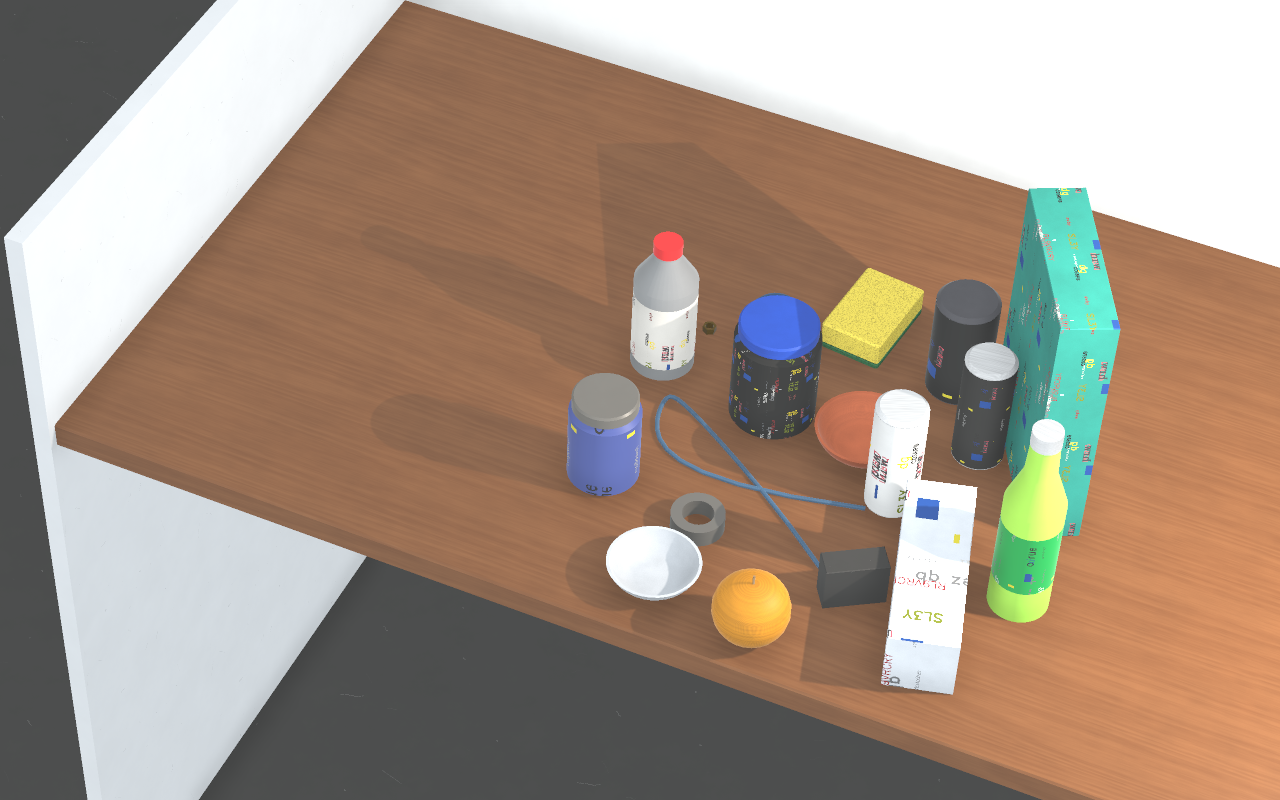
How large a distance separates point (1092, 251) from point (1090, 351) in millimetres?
110

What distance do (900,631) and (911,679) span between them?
5.7 centimetres

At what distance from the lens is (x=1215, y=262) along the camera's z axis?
330.9 centimetres

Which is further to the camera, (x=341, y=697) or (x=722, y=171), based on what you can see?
(x=341, y=697)

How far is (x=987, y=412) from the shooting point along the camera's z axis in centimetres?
301.3

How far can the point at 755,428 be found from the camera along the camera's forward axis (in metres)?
3.083

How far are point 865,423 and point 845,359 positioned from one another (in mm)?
99

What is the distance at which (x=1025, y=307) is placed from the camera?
298.1 centimetres

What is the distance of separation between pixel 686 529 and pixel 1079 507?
0.383m

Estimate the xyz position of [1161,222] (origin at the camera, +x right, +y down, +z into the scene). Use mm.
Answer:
(571, -194, 3360)

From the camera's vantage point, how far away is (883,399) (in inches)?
116.22

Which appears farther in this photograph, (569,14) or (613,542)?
(569,14)

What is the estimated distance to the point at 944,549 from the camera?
2906 mm

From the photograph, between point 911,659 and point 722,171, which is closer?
point 911,659

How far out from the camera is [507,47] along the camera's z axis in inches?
138.92

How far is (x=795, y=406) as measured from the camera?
10.045 ft

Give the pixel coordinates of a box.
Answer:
(853, 577)

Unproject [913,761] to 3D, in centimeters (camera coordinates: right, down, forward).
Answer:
(34.3, 45.4, 385.6)
